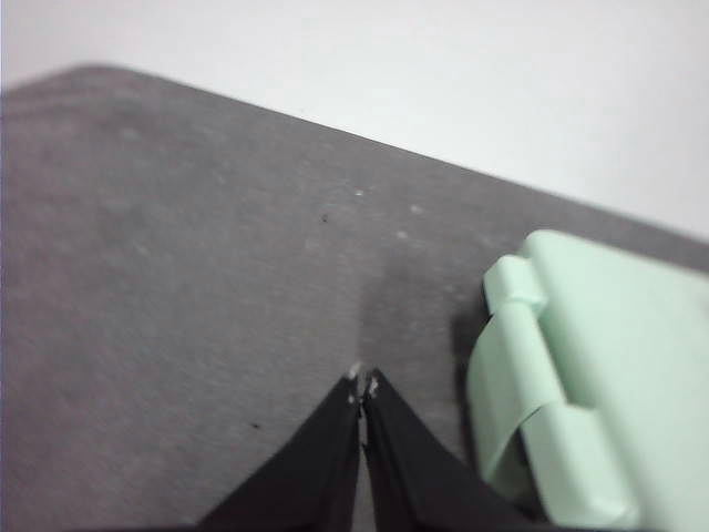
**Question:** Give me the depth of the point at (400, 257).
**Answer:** Roughly 442 millimetres from the viewpoint.

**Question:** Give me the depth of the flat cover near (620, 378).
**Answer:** Roughly 223 millimetres from the viewpoint.

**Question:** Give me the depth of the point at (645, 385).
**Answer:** Roughly 223 millimetres from the viewpoint.

